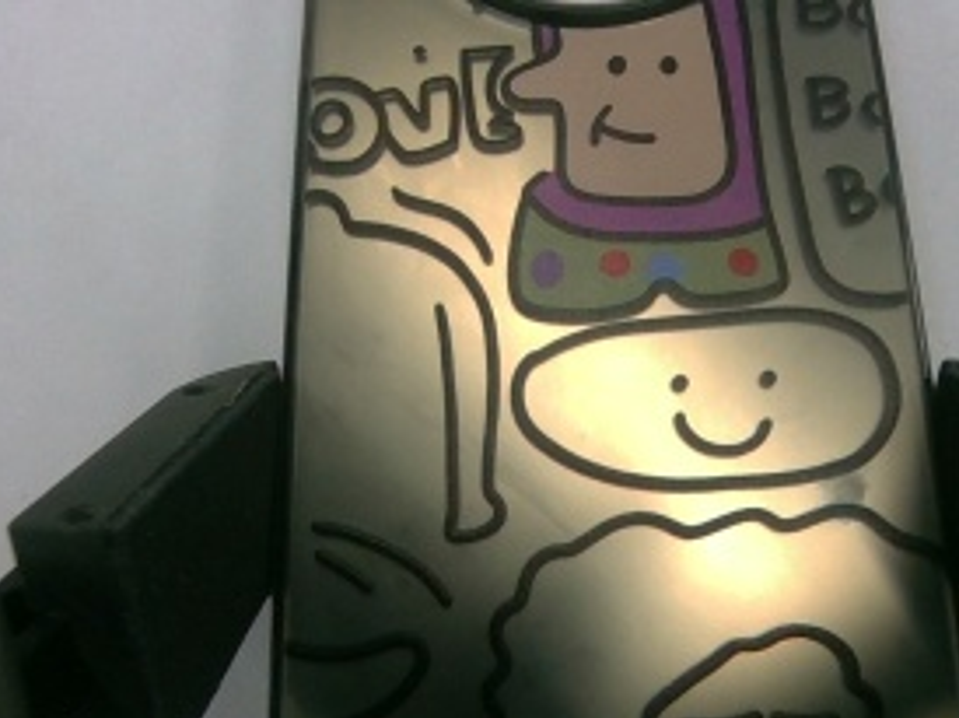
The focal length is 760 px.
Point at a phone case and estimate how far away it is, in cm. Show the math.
Location: (621, 639)
Edges: (292, 418), (925, 418)
Size in pixels = 925 − 292 = 633 px
Actual size ≈ 6.9 cm
Depth = focal length × actual size / size in pixels = 760 × 6.9 / 633 = 8.3 cm
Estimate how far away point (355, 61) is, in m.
0.100
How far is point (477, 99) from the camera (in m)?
0.100
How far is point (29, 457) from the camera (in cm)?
10.0
